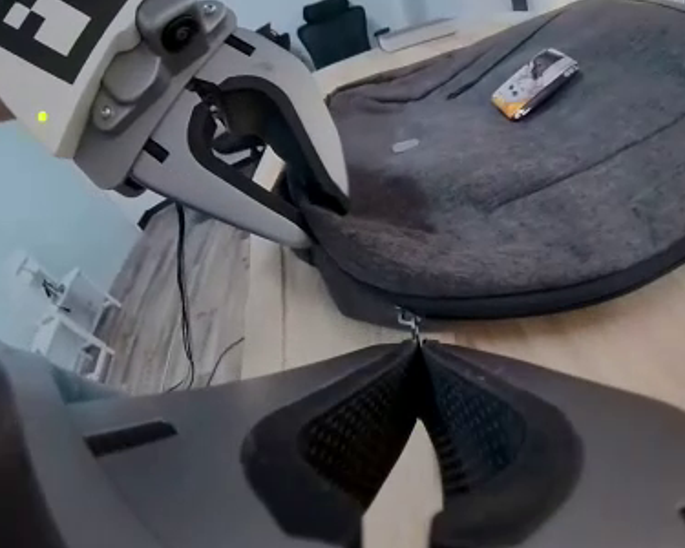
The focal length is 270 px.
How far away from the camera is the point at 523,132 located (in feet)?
0.47

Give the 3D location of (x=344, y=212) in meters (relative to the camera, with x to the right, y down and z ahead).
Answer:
(0.000, -0.033, 0.151)

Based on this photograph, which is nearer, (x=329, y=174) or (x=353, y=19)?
(x=329, y=174)

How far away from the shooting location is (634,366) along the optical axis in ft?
0.25

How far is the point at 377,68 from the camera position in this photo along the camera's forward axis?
54.5cm

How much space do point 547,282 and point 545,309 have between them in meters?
0.02

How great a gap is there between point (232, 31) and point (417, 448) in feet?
0.71

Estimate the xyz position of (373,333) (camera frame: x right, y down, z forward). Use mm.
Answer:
(16, 32, 153)

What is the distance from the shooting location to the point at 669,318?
71mm

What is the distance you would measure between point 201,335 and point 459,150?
156.2cm

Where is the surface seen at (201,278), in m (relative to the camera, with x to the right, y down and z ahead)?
(-0.861, 0.050, 1.728)

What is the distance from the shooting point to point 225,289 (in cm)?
155.9

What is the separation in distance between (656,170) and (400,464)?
179mm

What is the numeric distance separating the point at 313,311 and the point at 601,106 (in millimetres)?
234

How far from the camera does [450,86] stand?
231 mm

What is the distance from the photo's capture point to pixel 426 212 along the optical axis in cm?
14.0

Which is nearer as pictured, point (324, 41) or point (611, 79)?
point (611, 79)

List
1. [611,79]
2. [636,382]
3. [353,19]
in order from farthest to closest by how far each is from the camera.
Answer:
[353,19] → [611,79] → [636,382]

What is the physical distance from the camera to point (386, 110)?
24.9 cm

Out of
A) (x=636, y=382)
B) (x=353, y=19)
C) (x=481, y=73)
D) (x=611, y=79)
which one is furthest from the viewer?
(x=353, y=19)

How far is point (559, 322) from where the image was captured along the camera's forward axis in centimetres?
10.3

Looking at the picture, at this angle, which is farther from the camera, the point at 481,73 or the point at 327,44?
the point at 327,44

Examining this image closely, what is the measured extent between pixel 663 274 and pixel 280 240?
7.53 inches
